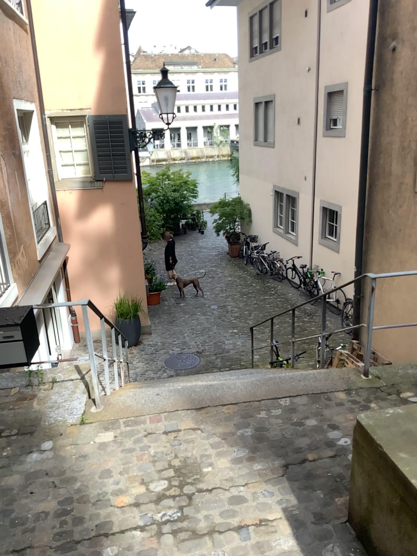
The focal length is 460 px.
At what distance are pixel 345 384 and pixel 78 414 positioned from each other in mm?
2125

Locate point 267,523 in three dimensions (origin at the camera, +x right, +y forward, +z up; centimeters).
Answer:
(32, 247, -135)

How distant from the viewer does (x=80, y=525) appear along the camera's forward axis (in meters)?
2.51

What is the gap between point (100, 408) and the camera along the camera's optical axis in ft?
11.7

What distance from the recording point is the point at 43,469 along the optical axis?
295cm

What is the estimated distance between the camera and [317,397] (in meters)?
3.60

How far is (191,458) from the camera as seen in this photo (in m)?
2.99

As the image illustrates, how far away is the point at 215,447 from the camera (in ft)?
10.1

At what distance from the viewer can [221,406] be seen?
3.55m

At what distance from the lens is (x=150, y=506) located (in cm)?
262

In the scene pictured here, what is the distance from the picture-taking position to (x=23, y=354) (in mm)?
3084

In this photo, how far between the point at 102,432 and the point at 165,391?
0.67 m

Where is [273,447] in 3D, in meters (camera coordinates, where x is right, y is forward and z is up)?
(0.44, 3.05, -1.16)

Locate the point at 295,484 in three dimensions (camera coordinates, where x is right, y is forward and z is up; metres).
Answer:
(0.52, 2.72, -1.26)

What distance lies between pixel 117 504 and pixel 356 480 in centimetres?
134
